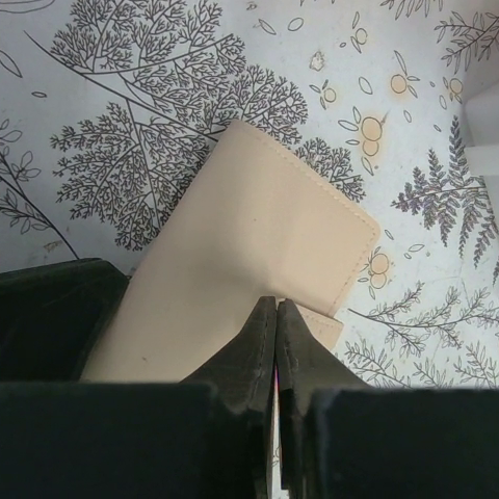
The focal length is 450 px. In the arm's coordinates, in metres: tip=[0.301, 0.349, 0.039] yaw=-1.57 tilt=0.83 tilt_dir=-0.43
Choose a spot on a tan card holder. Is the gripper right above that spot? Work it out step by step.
Tan card holder: at (251, 234)
Going straight down, the gripper lands at: (243, 290)
Offset right in the image ≈ -0.004 m
Offset up in the image ≈ 0.025 m
Image right, in the arm's axes = (cos(yaw), sin(yaw)) = (cos(-1.57), sin(-1.57)) = (0.001, -1.000)
Image up, in the arm's axes = (-sin(yaw), cos(yaw)) = (1.000, 0.001)
Move = offset right * image right + offset up * image up = -0.004 * (0.001, -1.000) + 0.025 * (1.000, 0.001) = (0.025, 0.004) m
Target = tip + move = (0.301, 0.349) + (0.025, 0.004) = (0.326, 0.353) m
Distance to move = sqrt(0.025^2 + 0.004^2) = 0.025 m
Lined up (within 0.02 m)? 0.025 >= 0.02, so no
